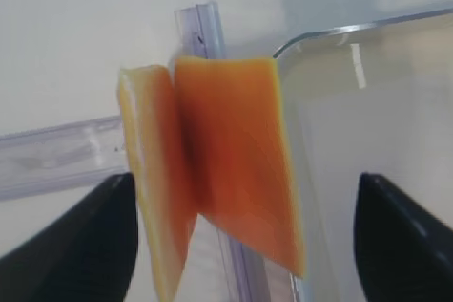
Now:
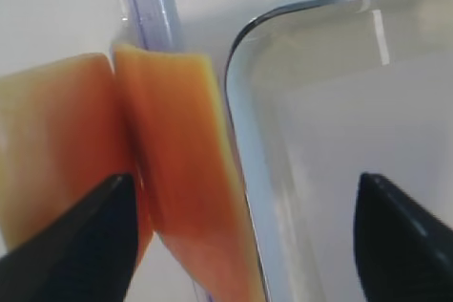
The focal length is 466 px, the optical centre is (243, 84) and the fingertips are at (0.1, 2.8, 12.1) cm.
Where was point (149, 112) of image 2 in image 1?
[214, 108]
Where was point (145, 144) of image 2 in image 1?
[204, 137]
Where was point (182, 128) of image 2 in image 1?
[246, 117]
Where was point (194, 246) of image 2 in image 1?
[245, 217]
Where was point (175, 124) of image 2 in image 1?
[240, 114]
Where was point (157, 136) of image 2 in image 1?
[219, 127]
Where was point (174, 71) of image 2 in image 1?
[243, 72]
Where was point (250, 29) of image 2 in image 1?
[284, 48]
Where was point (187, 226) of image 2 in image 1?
[242, 203]
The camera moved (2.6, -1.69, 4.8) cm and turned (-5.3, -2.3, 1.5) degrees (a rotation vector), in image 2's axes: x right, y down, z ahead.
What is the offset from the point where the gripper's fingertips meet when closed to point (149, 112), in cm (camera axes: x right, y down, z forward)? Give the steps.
Same point in image 1: (214, 108)
Lens distortion: small
Without the rotation = (214, 108) rotated by (5.3, 2.3, -1.5) degrees = (233, 65)
Shift in x = 233 - 149 = 84 px
Pixels from centre = 233 - 243 = -10 px
Depth = (focal length * move right - pixels from centre * move ahead) / shift = (466 * 2.6 - (-10) * 4.8) / 84 = (1211.6 - (-48)) / 84 = 1259.6 / 84 = 15.0 cm
Right of the camera = (x - centre x) * depth / focal length = (149 - 243) * 15.0 / 466 = -3.0 cm
Down from the camera = (y - centre y) * depth / focal length = (112 - 84) * 15.0 / 466 = 0.9 cm
From the fingertips = (right, down, depth) - fingertips = (-3.0, 0.9, 15.0) - (0.1, 2.8, 12.1) = (-3.1, -1.9, 2.9) cm
Is that point where the fingertips would close? no
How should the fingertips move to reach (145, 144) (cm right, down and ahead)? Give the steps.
Same point in image 1: (204, 137)
Lens distortion: small
Without the rotation = (204, 137) rotated by (5.3, 2.3, -1.5) degrees = (224, 94)
Shift in x = 224 - 145 = 79 px
Pixels from centre = 224 - 243 = -19 px
Depth = (focal length * move right - pixels from centre * move ahead) / shift = (466 * 2.6 - (-19) * 4.8) / 79 = (1211.6 - (-91.2)) / 79 = 1302.8 / 79 = 16.5 cm
Right of the camera = (x - centre x) * depth / focal length = (145 - 243) * 16.5 / 466 = -3.5 cm
Down from the camera = (y - centre y) * depth / focal length = (144 - 84) * 16.5 / 466 = 2.1 cm
From the fingertips = (right, down, depth) - fingertips = (-3.5, 2.1, 16.5) - (0.1, 2.8, 12.1) = (-3.6, -0.7, 4.4) cm
Is that point where the fingertips would close? no
